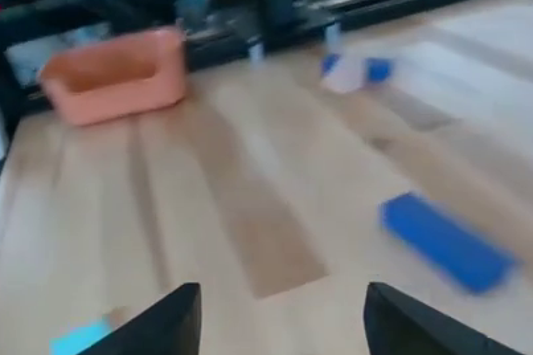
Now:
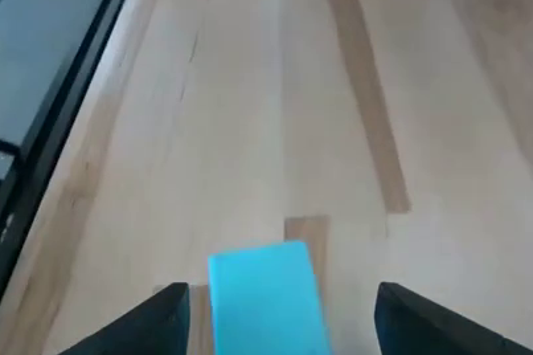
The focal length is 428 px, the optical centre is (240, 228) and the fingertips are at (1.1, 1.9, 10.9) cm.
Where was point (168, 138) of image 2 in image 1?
[32, 280]
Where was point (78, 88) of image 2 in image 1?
out of view
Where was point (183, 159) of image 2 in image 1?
[42, 292]
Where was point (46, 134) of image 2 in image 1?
out of view
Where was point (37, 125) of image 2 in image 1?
out of view
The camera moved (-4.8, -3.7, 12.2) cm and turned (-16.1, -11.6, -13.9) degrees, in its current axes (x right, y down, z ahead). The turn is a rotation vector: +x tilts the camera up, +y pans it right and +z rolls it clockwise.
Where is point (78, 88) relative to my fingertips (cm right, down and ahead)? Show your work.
Same point in image 1: out of view, so can't triangulate
Depth ≈ 25.1 cm
Right of the camera = (x − centre x) × depth / focal length = (78 − 240) × 25.1 / 428 = -9.5 cm
Down from the camera = (y − centre y) × depth / focal length = (88 − 228) × 25.1 / 428 = -8.2 cm
From the fingertips = (right, down, depth) − fingertips = (-9.5, -8.2, 25.1) − (1.1, 1.9, 10.9) = (-10.6, -10.1, 14.2) cm
If I closed now, would that point be between the fingertips? no
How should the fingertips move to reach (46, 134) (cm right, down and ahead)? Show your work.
Same point in image 1: out of view, so can't triangulate
Depth ≈ 22.7 cm
Right of the camera = (x − centre x) × depth / focal length = (46 − 240) × 22.7 / 428 = -10.3 cm
Down from the camera = (y − centre y) × depth / focal length = (134 − 228) × 22.7 / 428 = -5.0 cm
From the fingertips = (right, down, depth) − fingertips = (-10.3, -5.0, 22.7) − (1.1, 1.9, 10.9) = (-11.4, -6.9, 11.8) cm
If I closed now, would that point be between the fingertips? no
